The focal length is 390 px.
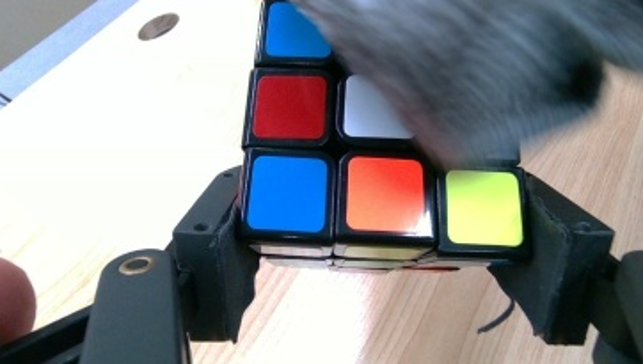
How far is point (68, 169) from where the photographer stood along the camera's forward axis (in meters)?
0.311

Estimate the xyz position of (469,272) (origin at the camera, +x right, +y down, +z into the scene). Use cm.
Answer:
(7.0, 4.3, 17.9)

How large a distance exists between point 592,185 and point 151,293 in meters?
0.206

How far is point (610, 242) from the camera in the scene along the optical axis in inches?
2.72

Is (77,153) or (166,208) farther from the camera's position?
(77,153)

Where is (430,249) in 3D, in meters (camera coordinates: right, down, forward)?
(0.023, 0.014, 0.080)

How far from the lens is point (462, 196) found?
8.1 cm

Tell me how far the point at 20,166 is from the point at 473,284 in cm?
36.6

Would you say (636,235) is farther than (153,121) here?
No

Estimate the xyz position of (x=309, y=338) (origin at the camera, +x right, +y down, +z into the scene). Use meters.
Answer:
(-0.005, 0.074, 0.181)

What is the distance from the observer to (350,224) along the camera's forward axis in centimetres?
7.9

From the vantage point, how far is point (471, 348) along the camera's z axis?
16.0 cm

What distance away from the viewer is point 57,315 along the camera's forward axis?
0.228 m

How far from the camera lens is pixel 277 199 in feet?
0.267

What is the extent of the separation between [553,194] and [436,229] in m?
0.029

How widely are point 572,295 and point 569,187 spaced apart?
143 mm

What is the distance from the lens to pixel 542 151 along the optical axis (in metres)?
0.207

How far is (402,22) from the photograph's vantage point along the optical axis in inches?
3.25

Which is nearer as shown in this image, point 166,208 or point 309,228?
point 309,228

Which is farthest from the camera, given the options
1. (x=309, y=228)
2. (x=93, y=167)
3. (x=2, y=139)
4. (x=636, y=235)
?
(x=2, y=139)

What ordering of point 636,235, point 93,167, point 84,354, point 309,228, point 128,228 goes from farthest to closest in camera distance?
point 93,167 → point 128,228 → point 636,235 → point 309,228 → point 84,354

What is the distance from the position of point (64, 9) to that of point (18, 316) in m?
1.658

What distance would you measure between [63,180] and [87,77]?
14.4 centimetres
